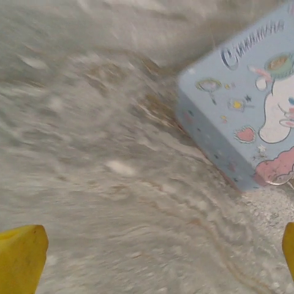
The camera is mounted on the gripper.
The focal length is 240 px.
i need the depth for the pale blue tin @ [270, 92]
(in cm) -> Close to 20.9 centimeters.
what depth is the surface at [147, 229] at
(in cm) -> 24.7 centimeters.
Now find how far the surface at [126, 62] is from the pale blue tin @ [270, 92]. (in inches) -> approx 7.1 inches
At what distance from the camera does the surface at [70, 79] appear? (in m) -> 0.302 meters or so.
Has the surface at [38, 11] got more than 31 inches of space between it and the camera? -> no
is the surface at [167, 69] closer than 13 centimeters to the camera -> no
